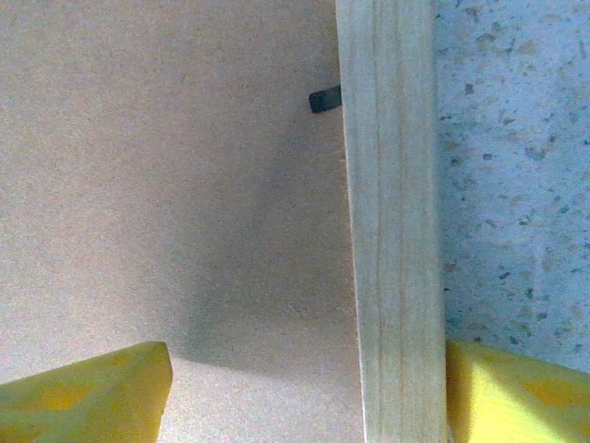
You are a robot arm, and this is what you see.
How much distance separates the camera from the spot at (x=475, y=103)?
roughly 8.7 centimetres
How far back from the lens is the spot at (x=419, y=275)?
roughly 8.5 centimetres
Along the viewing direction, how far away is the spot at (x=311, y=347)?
roughly 10.7 centimetres
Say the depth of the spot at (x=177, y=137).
roughly 10.5 centimetres
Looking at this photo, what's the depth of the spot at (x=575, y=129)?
roughly 8.3 centimetres
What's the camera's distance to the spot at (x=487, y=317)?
roughly 9.5 centimetres
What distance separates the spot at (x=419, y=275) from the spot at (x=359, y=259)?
roughly 1.5 centimetres
